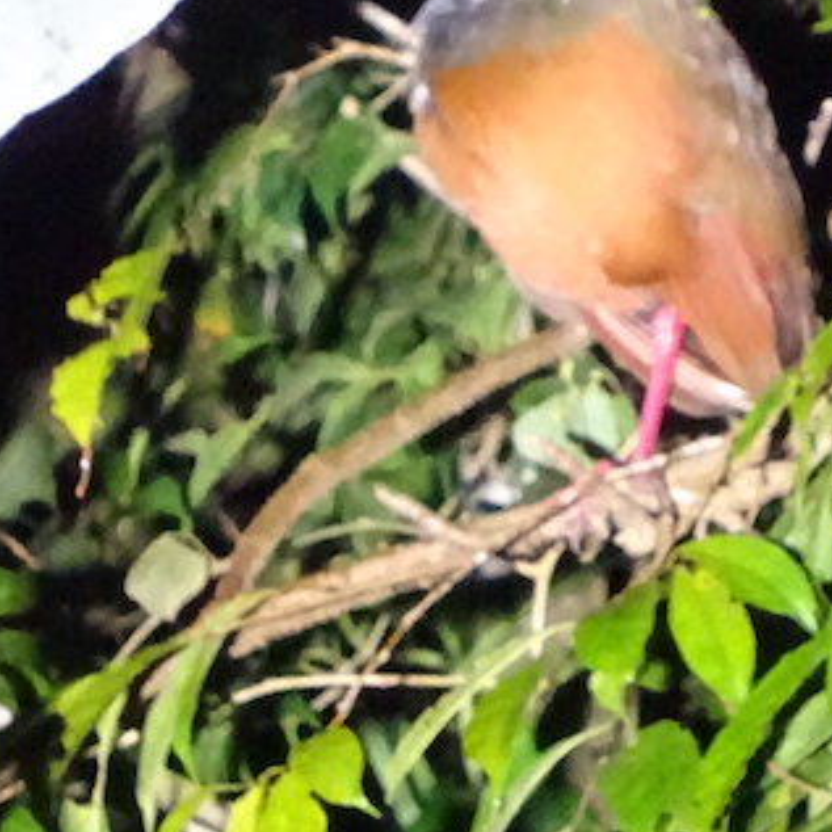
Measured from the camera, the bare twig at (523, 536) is 133 cm away.
